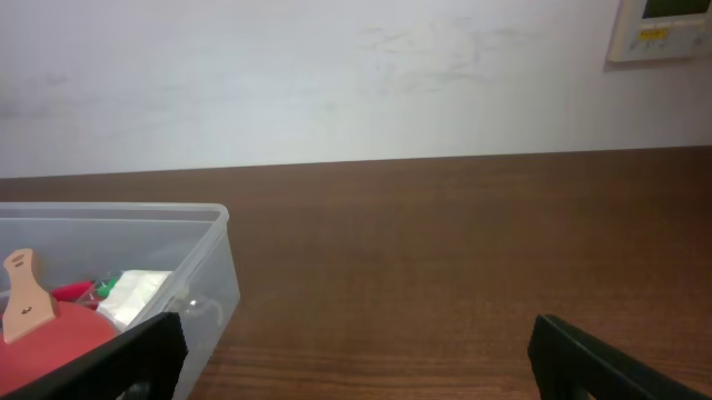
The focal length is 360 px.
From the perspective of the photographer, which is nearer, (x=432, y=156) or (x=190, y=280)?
(x=190, y=280)

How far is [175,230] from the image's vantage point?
34.9 cm

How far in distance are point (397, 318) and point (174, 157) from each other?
20.85 inches

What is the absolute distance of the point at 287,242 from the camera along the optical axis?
43.2 cm

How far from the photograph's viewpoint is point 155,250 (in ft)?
1.230

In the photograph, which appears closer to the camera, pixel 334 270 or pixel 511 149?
pixel 334 270

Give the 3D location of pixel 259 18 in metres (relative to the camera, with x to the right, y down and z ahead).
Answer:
(-0.137, -0.266, 0.530)

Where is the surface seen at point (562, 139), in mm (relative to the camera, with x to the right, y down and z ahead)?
(345, -98, 591)

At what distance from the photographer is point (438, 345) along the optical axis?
0.954ft

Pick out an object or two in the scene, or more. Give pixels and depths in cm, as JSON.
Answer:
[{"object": "white wall", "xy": [333, 77], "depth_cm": 56.5}, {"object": "wall panel", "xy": [662, 27], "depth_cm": 48.9}]

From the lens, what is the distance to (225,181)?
603mm

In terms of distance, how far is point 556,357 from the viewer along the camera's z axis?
0.082 meters

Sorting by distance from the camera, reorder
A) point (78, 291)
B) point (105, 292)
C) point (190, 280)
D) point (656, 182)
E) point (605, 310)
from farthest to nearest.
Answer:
point (656, 182) → point (78, 291) → point (105, 292) → point (605, 310) → point (190, 280)

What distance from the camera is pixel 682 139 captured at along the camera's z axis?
22.75 inches

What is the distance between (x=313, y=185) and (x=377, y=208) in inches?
5.01

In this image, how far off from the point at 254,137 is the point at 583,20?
530 millimetres

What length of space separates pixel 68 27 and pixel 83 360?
0.693m

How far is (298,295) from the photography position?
0.354 meters
